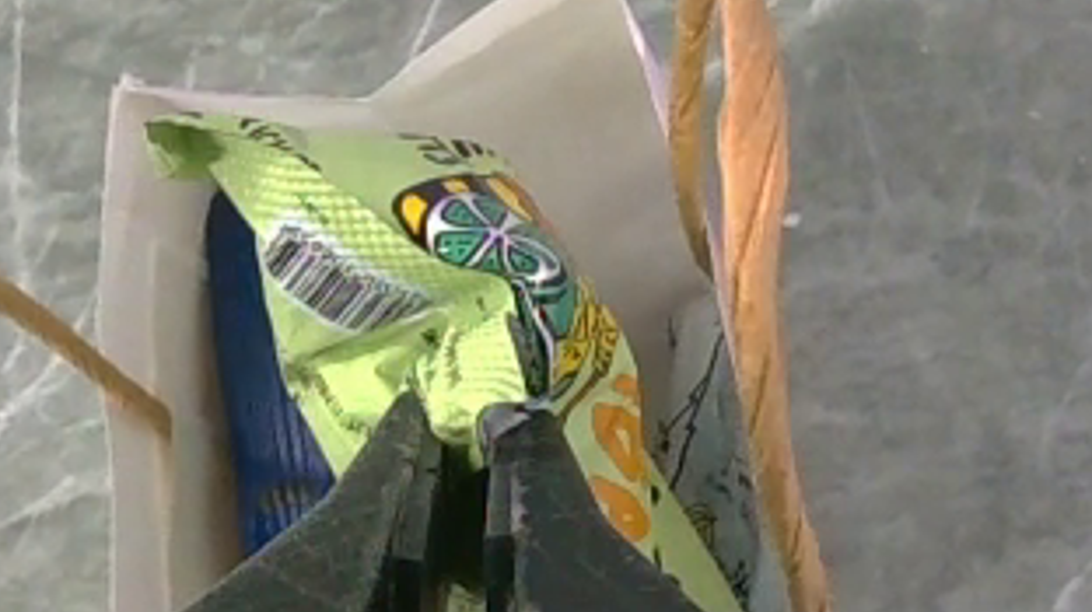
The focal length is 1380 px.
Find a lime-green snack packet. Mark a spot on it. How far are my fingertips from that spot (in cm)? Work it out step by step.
Where the fingertips would meet: pixel (508, 422), depth ≈ 14.9 cm
Lime-green snack packet: pixel (414, 267), depth ≈ 14.6 cm
Ahead = object depth − fingertip depth = 14.6 − 14.9 = -0.3 cm
Right of the fingertips ≈ -1.0 cm
Down from the fingertips ≈ -1.7 cm
Straight-line distance = √(ahead² + right² + down²) = √((-0.3)² + (-1.0)² + (-1.7)²) = 2.0 cm
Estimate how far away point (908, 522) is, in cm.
36.2
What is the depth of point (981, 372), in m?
0.371
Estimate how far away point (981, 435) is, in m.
0.366
